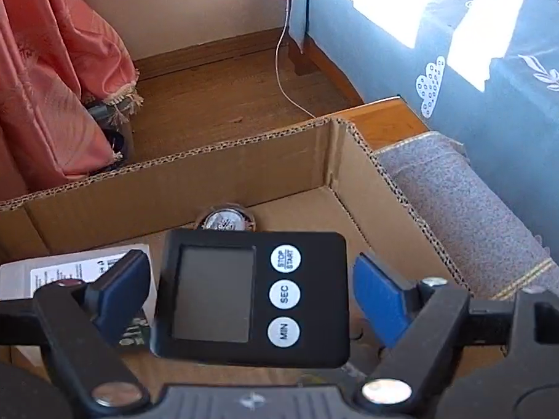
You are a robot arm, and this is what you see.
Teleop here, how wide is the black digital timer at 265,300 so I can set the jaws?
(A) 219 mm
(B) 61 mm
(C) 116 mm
B
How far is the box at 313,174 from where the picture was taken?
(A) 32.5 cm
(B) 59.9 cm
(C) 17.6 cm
A
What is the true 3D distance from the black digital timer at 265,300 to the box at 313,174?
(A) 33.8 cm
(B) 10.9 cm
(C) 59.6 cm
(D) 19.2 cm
D
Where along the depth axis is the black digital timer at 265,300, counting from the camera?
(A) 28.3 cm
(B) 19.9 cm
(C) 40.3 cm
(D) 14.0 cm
D
